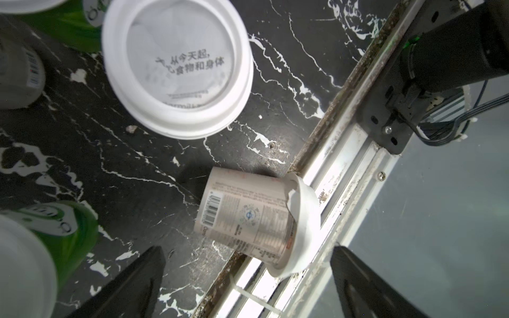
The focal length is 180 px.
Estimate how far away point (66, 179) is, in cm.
13.5
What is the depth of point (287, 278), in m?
0.186
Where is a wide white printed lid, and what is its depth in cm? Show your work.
Pixel: (177, 50)
Opposite edges: (106, 69), (252, 69)
Span in the image = 252 - 106 = 146 px
True span ≈ 6.7 cm
Depth = focal length × true span / span in the image = 180 × 6.7 / 146 = 8.3 cm
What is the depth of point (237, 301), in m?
0.173
